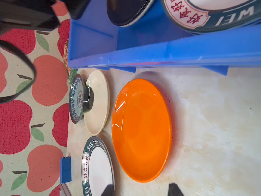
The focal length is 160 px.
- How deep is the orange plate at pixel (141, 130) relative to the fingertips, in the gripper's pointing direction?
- approximately 0.151 m
